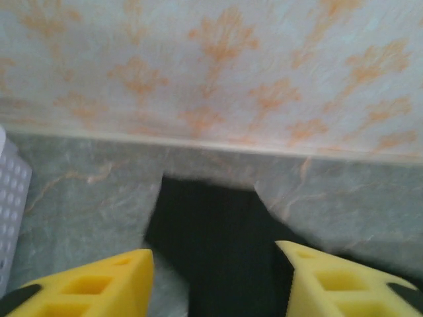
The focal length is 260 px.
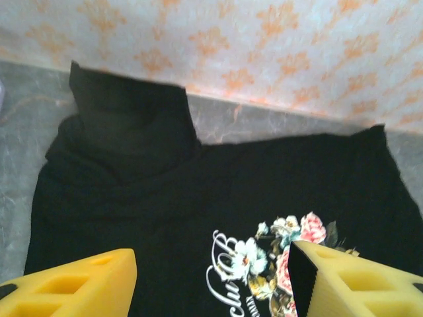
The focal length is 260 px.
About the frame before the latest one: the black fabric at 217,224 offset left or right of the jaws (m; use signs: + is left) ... -0.007
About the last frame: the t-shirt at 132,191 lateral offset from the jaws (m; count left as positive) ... 0.109
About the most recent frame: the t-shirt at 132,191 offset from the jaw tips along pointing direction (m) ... 0.231
